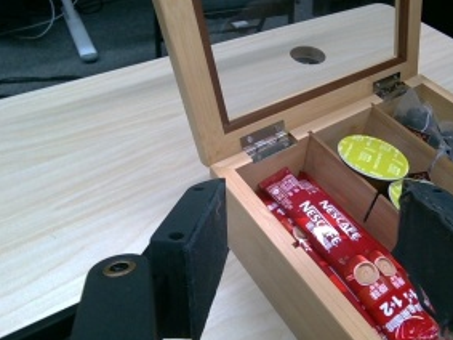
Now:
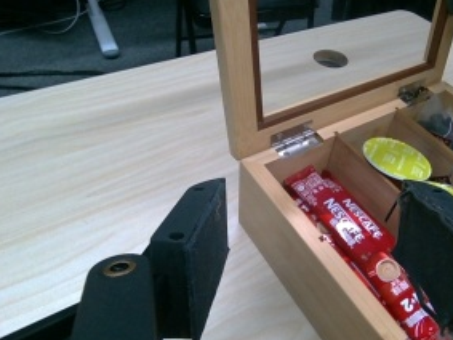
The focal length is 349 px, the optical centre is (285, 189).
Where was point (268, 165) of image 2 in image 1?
[239, 170]
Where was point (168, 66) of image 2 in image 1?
[144, 68]
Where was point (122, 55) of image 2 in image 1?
[101, 58]
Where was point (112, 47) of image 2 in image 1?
[90, 51]
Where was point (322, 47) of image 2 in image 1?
[299, 43]
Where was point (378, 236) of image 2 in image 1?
[356, 238]
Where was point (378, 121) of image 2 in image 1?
[354, 118]
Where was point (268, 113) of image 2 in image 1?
[238, 114]
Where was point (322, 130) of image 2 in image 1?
[295, 130]
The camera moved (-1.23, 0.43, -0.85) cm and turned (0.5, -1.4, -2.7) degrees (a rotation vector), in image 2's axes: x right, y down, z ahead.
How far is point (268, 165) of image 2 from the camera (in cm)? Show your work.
In image 1: (239, 170)
Lens distortion: small
Corrected for the turn = (239, 170) rotated by (-0.5, 1.4, 2.7) degrees = (249, 171)
Disparity in x = 249 - 268 = -19 px
Pixels from centre = 249 - 285 = -36 px
Depth = (focal length · move right - pixels from centre · move ahead) / disparity = (349 · (-1.23) - (-36) · (-0.85)) / (-19) = (-429.27 - 30.6) / (-19) = -459.87 / (-19) = 24.2 cm
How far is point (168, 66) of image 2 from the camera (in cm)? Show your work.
In image 1: (144, 68)
Lens distortion: small
Corrected for the turn = (144, 68) rotated by (-0.5, 1.4, 2.7) degrees = (160, 66)
Disparity in x = 160 - 168 = -8 px, too small to triangulate
Depth by eye ≈ 43.8 cm
